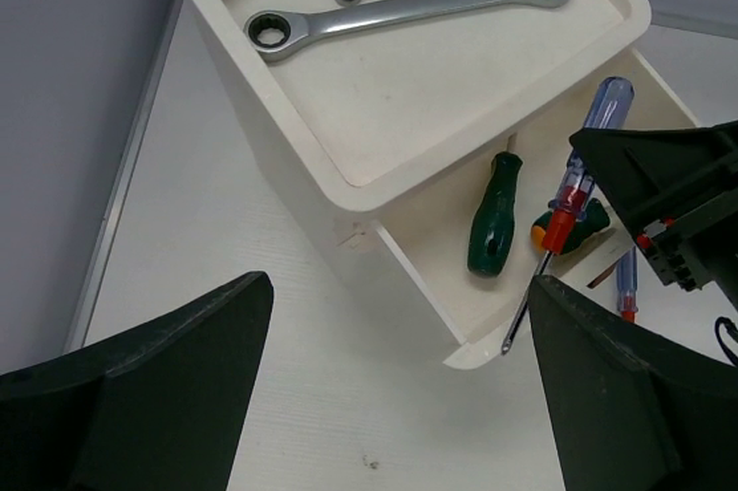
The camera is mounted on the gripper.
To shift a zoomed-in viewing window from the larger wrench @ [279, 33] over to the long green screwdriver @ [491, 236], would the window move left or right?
right
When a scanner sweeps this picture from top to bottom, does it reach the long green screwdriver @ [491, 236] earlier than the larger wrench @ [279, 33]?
no
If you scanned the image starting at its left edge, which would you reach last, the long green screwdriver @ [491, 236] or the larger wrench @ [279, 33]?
the long green screwdriver
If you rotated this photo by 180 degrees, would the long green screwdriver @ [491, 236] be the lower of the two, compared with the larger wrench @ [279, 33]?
no
